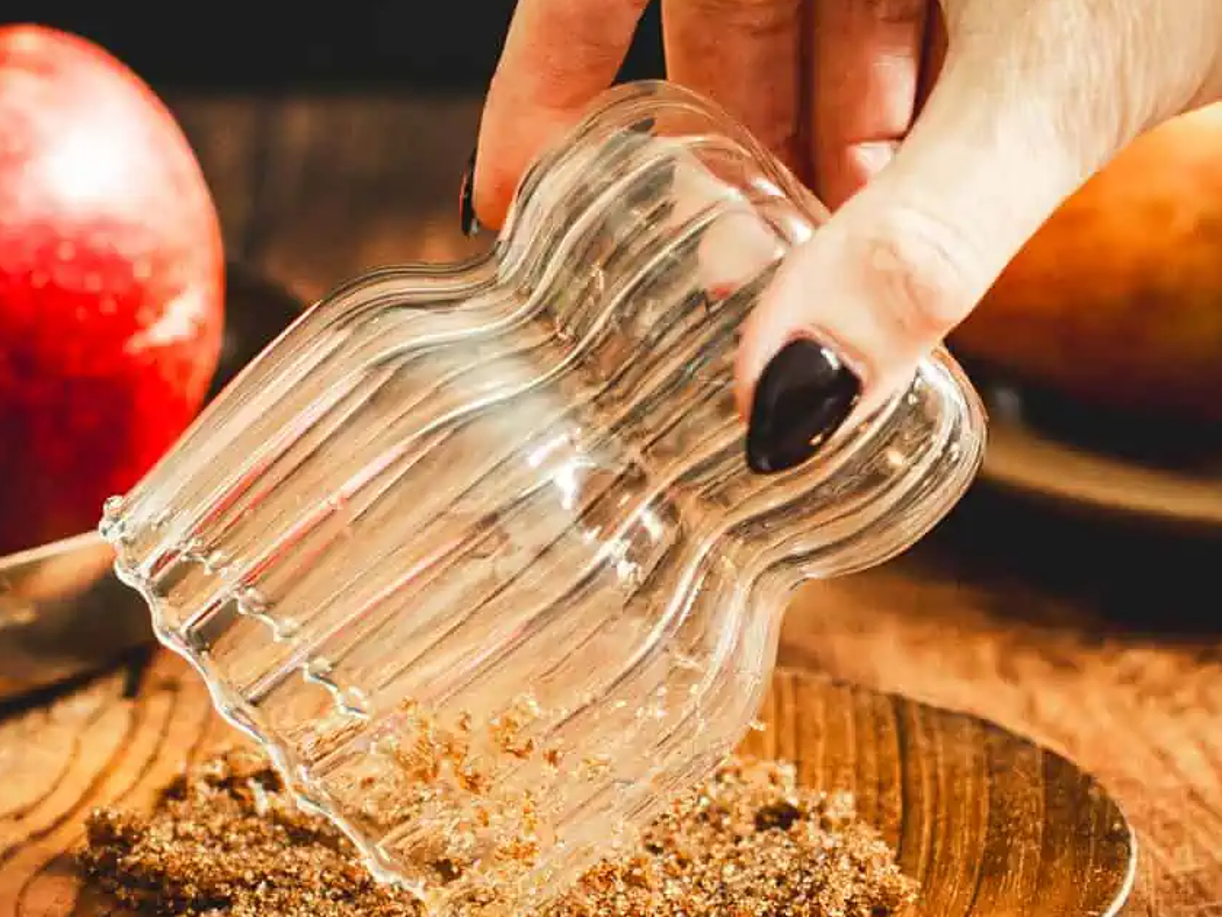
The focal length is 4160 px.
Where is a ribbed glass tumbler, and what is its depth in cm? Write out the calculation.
Position in the image: (528, 515)
Edges: (269, 751), (819, 216)
Apparent span = sqrt((819 - 269)**2 + (751 - 216)**2) = 767 px
Actual span ~ 10.1 cm
Distance = focal length * actual span / apparent span = 4160 * 10.1 / 767 = 54.8 cm
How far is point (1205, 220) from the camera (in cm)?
70.2
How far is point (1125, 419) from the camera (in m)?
0.711
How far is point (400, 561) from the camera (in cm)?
54.3
